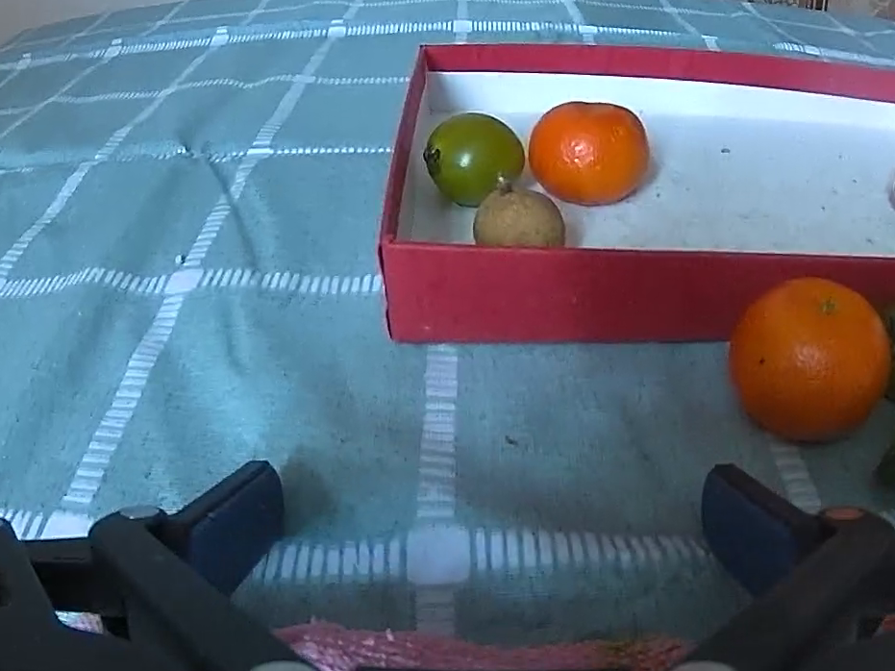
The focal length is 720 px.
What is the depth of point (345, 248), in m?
0.248
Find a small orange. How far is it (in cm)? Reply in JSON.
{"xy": [588, 151], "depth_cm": 25.1}
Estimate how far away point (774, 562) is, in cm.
10.7
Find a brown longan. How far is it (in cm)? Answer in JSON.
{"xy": [518, 215], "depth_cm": 21.6}
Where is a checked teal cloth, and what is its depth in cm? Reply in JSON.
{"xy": [33, 232], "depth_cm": 25.6}
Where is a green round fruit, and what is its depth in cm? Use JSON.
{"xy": [474, 157], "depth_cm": 24.9}
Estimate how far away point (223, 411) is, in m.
0.180
